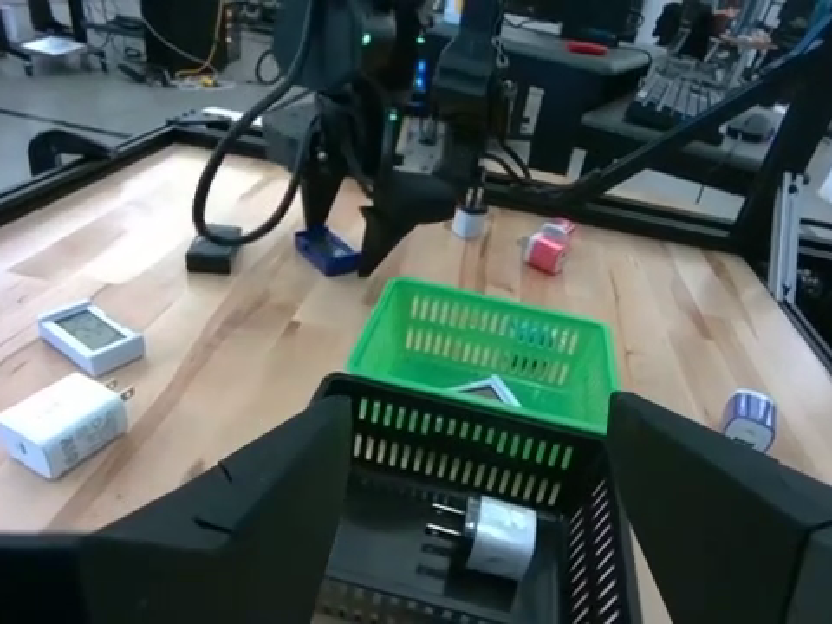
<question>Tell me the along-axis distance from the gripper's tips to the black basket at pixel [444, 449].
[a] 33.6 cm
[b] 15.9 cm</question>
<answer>b</answer>
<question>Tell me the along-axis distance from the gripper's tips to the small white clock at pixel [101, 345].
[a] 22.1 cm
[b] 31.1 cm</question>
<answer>a</answer>
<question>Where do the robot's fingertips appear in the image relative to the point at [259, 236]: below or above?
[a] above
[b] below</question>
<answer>b</answer>
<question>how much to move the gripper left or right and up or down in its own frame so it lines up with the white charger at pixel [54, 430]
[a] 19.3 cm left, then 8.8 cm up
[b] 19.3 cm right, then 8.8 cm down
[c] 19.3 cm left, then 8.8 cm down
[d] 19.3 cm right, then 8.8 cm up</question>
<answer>c</answer>
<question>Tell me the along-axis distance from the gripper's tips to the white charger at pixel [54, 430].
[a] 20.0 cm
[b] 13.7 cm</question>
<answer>b</answer>
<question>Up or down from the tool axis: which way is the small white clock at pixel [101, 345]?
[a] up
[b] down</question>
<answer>b</answer>
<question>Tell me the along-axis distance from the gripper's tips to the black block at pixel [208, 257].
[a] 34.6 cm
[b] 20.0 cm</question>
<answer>a</answer>
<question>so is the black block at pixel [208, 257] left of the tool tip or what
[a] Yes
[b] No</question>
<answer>a</answer>
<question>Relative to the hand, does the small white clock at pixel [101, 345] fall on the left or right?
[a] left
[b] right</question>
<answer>a</answer>
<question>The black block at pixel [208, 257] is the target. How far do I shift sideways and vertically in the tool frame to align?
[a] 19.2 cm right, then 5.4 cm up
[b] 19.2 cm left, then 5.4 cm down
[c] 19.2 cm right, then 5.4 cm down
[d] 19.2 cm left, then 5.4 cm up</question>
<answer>b</answer>
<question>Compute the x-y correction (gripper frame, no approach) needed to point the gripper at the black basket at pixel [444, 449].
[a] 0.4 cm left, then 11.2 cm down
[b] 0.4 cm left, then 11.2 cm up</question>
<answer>a</answer>
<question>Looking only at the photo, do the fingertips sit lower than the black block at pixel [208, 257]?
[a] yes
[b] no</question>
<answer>a</answer>
